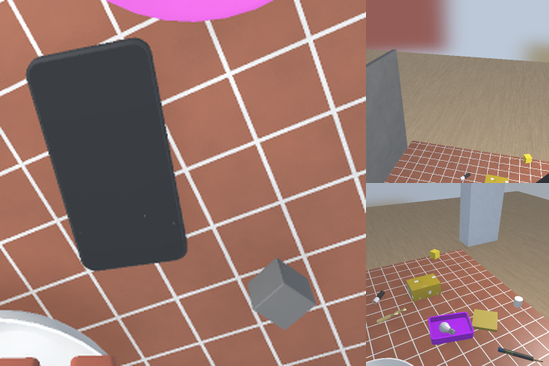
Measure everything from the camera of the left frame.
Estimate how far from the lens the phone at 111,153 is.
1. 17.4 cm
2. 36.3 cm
2. 36.3 cm
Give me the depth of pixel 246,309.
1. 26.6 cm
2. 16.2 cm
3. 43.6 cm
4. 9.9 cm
3. 43.6 cm
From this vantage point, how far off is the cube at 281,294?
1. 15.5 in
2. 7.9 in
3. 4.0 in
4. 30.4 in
1. 15.5 in
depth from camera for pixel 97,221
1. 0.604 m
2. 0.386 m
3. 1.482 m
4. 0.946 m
2. 0.386 m
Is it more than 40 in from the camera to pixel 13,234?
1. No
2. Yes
1. No
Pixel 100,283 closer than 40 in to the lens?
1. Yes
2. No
1. Yes
